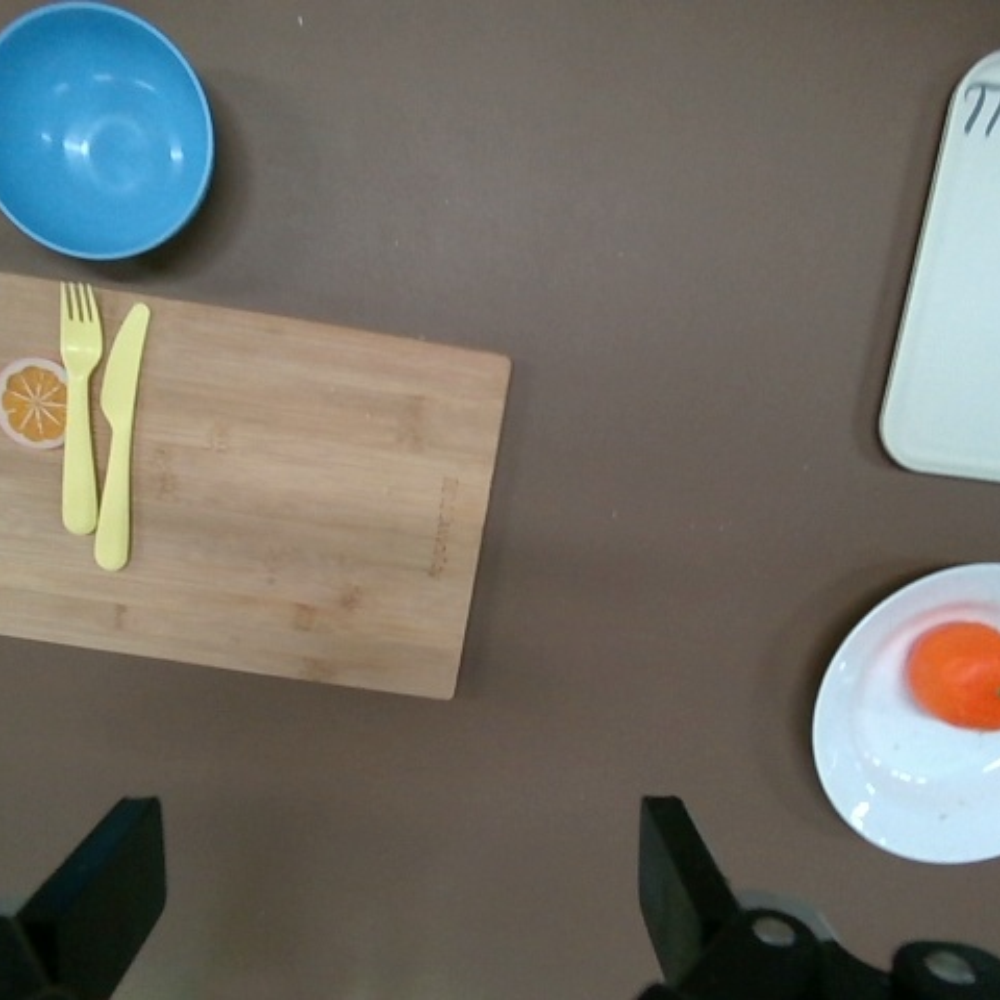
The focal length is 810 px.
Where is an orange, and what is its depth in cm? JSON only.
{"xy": [976, 678], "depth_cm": 52.8}
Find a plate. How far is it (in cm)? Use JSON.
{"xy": [886, 776], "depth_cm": 58.7}
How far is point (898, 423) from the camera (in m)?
0.544
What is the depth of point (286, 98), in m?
0.500
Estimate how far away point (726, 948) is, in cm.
10.1
